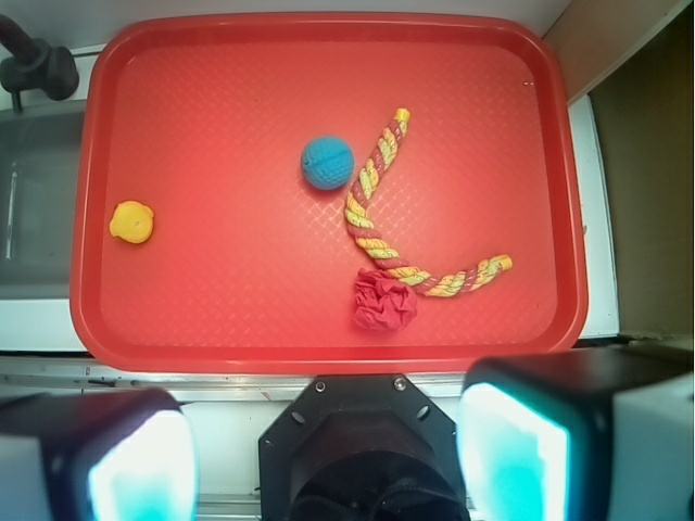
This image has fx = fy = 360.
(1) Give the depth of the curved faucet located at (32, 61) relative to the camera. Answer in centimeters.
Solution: 25.8
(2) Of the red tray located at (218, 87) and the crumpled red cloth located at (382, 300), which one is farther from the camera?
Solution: red tray
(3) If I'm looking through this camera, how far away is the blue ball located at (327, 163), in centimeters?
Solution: 25.7
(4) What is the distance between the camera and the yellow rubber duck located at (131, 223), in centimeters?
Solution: 26.8
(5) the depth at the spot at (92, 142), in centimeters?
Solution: 27.1
